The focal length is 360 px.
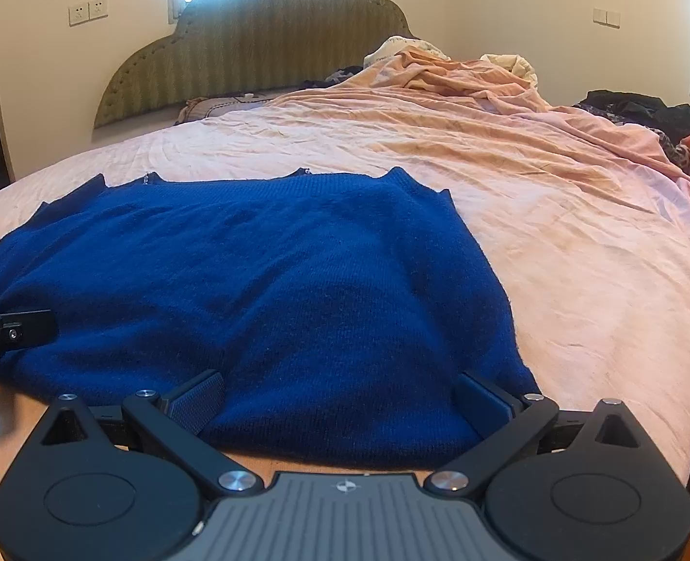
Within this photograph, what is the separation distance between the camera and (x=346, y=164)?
0.40 meters

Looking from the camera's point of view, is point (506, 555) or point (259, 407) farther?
point (259, 407)

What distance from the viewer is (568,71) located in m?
1.56

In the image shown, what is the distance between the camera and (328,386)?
13.5 cm

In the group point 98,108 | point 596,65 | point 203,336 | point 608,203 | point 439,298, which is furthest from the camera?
point 596,65

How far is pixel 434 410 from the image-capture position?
0.429 ft

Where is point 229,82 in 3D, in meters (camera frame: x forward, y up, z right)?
(1.406, 0.902, -0.522)

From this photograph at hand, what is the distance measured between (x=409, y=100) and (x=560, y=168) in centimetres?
50.0

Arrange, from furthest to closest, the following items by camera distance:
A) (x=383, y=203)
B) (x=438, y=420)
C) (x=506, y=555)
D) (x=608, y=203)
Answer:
(x=608, y=203) > (x=383, y=203) > (x=438, y=420) > (x=506, y=555)

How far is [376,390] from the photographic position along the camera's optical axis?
13.4cm

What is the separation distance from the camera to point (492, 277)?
0.18m

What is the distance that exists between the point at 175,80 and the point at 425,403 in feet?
5.31

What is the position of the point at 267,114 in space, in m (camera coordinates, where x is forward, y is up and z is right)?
(0.691, 0.350, -0.163)

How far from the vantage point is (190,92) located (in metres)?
1.31

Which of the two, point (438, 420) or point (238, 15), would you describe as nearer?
point (438, 420)

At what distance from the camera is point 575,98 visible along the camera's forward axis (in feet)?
5.26

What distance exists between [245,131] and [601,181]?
1.808 feet

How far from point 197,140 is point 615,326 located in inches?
24.06

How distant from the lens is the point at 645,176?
0.41 meters

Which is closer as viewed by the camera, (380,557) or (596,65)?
(380,557)

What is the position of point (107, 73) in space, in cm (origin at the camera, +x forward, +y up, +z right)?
(106.5, 86.7, -97.5)

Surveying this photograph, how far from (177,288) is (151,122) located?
1502mm

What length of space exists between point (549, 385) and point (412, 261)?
101mm
